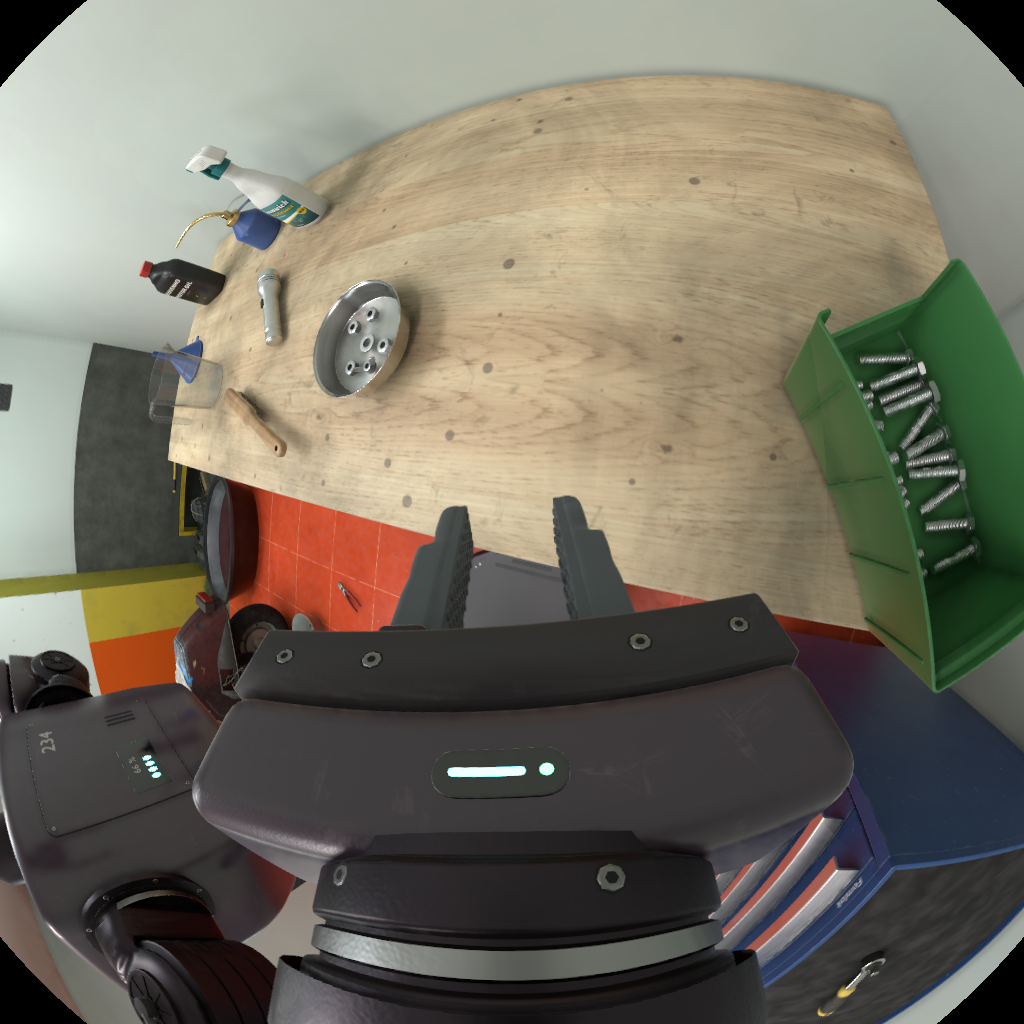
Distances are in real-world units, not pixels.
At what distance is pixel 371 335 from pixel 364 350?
0.79 inches

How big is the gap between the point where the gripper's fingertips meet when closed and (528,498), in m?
0.20

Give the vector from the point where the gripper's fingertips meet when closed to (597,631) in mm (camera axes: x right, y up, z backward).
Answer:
(16, -18, 92)

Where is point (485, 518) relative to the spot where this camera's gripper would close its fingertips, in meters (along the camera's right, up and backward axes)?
(-0.026, -0.002, -0.222)

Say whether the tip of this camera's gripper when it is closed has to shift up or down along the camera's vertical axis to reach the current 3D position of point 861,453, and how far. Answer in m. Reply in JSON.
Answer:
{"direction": "up", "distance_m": 0.039}

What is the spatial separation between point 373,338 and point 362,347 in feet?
0.06

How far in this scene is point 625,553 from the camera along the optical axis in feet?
1.08

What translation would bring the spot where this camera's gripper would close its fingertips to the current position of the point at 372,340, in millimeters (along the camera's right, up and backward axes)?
(-167, 209, -266)

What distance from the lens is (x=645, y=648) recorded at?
0.07 meters

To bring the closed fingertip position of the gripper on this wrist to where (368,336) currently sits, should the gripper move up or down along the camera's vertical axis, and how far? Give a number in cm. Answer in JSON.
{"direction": "up", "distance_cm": 21.7}

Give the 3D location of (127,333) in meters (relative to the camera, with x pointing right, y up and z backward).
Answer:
(-2.301, 1.068, -1.432)

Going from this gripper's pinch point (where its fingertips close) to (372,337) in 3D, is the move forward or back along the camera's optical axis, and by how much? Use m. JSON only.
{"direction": "forward", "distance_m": 0.266}

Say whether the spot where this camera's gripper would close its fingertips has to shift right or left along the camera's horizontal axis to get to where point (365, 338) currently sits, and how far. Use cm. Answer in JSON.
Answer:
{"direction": "left", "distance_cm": 17.9}

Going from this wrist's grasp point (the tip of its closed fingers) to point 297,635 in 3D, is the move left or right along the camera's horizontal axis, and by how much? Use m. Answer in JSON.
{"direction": "left", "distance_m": 0.047}

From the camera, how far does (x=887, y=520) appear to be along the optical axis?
0.16 m

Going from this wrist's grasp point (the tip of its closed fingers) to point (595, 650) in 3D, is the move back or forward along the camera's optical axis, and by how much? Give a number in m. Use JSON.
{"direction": "back", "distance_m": 0.096}

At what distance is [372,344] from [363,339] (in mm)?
20

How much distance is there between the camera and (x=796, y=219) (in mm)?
242

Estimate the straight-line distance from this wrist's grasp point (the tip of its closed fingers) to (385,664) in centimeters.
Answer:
10.1

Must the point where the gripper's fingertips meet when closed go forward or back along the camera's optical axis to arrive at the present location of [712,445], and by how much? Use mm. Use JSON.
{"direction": "forward", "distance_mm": 133}
